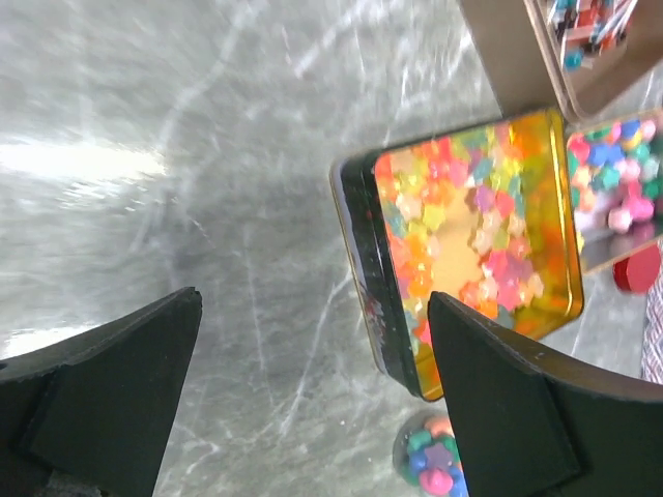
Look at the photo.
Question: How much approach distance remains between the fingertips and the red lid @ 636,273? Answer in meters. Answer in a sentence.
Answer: The fingertips would draw level with the red lid @ 636,273 after a forward move of 0.18 m.

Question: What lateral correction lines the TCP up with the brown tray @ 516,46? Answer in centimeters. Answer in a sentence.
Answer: With respect to the gripper tips, the lateral displacement of the brown tray @ 516,46 is 14 cm right.

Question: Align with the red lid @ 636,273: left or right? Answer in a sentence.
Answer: In the photo, the red lid @ 636,273 is found to the right of the gripper.

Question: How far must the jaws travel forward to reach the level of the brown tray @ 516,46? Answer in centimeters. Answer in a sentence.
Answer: Only counting the approach direction, the brown tray @ 516,46 is forward of the fingertip plane by 22 cm.

